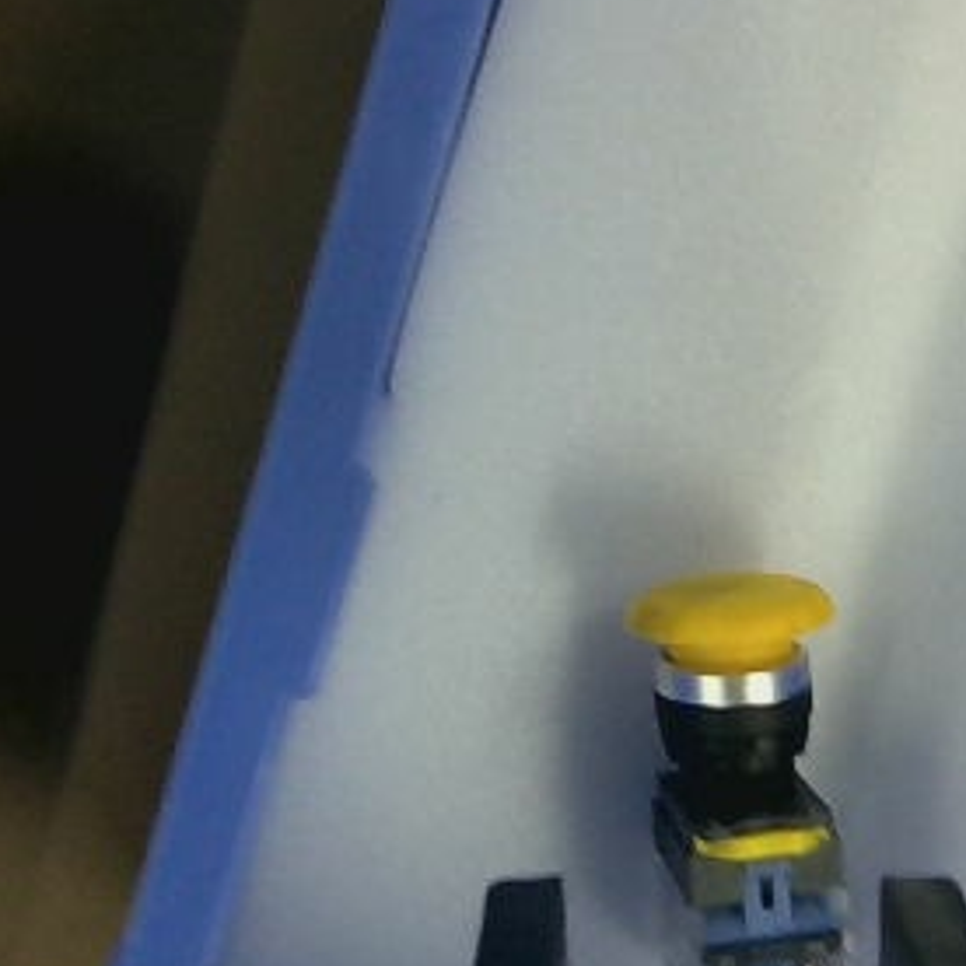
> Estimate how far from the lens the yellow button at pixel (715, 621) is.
29.2cm
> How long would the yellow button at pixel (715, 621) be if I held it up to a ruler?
3.6cm
